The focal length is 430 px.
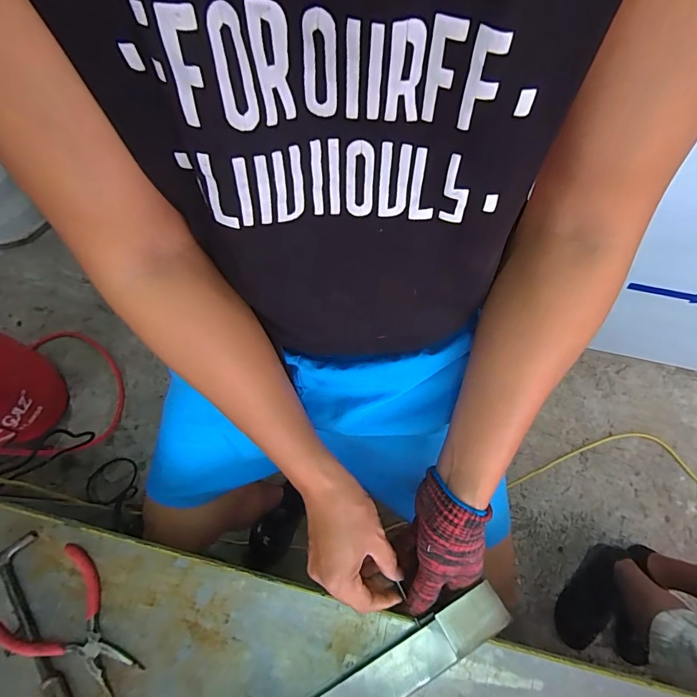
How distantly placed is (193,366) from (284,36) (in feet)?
0.733

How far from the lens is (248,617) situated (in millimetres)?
415

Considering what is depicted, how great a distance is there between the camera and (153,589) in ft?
1.417

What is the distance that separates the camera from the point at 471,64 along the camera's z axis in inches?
8.14

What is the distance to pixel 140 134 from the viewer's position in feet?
0.822

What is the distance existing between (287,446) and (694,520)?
125.8 cm

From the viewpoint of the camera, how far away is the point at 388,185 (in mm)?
274

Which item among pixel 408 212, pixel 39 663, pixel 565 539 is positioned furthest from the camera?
pixel 565 539

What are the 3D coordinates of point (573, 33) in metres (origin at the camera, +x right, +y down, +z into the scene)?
(0.095, -0.132, 0.191)

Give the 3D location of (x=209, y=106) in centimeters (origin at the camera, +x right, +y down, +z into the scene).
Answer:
(-6.4, -11.1, 21.2)

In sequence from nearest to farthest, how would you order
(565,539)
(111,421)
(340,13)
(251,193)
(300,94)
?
(340,13) → (300,94) → (251,193) → (565,539) → (111,421)

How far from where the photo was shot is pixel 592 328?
1.095 feet

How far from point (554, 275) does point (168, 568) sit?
1.529 feet

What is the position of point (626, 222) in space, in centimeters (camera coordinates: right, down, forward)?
(19.1, -8.5, 29.7)

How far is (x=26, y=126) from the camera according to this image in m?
0.234

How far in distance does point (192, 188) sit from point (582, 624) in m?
1.242

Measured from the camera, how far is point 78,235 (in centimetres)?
29.1

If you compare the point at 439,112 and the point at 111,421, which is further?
the point at 111,421

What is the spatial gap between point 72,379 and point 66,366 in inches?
2.57

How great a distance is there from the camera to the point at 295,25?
0.203 metres

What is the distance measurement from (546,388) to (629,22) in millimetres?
235

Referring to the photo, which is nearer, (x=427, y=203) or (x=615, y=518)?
(x=427, y=203)

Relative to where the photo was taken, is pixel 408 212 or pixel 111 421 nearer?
pixel 408 212
